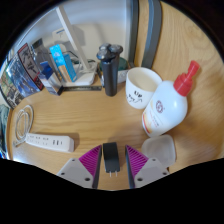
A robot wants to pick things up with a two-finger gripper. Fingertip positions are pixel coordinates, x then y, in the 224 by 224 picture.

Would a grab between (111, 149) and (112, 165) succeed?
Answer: No

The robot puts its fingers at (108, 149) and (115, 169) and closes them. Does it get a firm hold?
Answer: No

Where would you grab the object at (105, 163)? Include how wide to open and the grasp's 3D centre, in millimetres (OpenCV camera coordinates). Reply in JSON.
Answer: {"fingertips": [[100, 158], [122, 156]], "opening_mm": 53, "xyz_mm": [-2, 106, 183]}

